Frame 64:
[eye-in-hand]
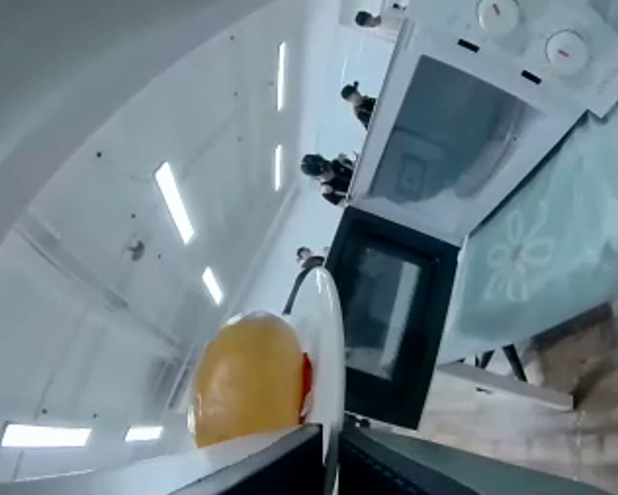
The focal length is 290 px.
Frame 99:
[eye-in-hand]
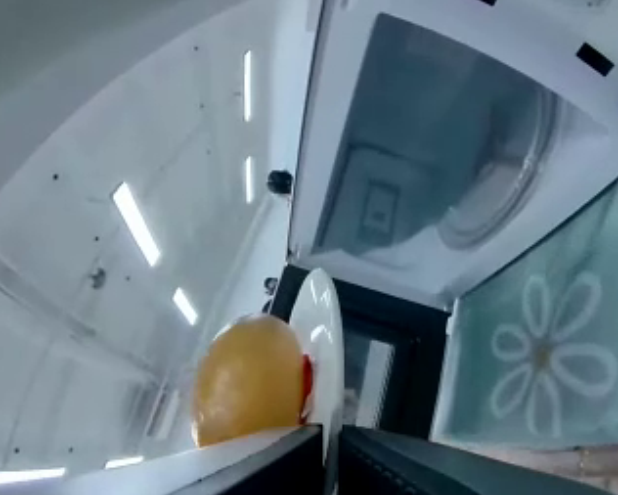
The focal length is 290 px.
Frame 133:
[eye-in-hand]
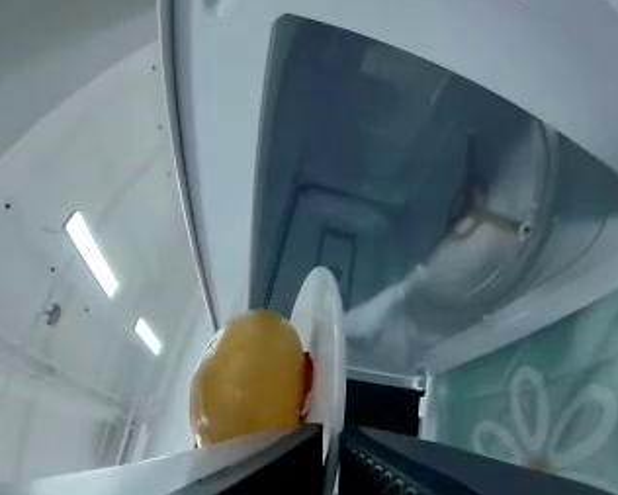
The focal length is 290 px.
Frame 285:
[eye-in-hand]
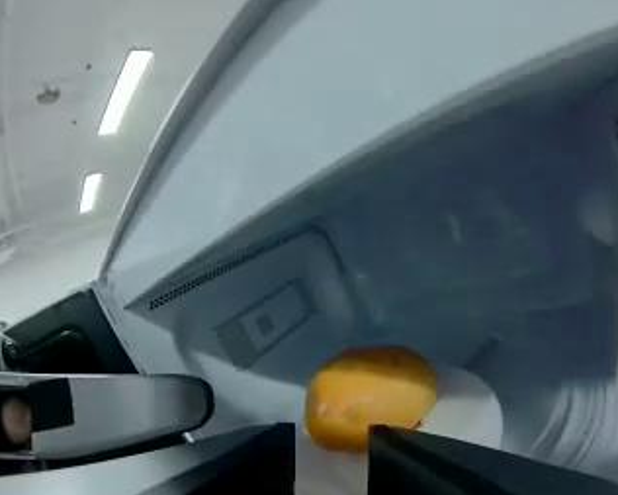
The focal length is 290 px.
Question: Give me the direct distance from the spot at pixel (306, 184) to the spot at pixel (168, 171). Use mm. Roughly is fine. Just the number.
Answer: 50

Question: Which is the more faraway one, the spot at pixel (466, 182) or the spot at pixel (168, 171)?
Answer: spot at pixel (466, 182)

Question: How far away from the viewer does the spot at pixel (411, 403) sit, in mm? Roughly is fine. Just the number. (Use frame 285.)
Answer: 145

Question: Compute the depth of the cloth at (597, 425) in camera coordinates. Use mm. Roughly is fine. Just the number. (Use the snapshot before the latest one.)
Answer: 110

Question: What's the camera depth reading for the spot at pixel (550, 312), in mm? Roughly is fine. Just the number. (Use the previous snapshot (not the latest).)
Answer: 157

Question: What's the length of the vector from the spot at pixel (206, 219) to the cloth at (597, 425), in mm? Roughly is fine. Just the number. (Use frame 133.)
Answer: 258

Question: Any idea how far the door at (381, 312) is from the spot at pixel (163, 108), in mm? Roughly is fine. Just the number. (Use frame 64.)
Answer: 3711

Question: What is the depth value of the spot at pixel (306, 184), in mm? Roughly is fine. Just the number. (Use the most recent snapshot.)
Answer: 61

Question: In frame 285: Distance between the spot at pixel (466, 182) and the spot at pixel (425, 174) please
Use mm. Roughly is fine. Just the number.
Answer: 42

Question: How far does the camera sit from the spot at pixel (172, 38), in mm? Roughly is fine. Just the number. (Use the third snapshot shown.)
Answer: 77

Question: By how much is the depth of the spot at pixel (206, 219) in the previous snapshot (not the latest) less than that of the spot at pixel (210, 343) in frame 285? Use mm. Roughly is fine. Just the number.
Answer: 125

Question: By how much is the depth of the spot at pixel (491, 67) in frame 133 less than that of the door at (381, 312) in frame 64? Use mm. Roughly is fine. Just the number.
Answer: 430

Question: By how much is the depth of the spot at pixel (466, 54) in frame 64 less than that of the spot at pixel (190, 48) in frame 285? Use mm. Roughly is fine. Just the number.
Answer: 2611

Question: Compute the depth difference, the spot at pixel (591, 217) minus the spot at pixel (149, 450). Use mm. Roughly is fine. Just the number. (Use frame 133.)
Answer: -3853

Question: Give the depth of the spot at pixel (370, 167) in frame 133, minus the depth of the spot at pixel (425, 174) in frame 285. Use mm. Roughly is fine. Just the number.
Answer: 124

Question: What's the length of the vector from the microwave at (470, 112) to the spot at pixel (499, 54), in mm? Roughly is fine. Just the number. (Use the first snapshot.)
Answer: 103

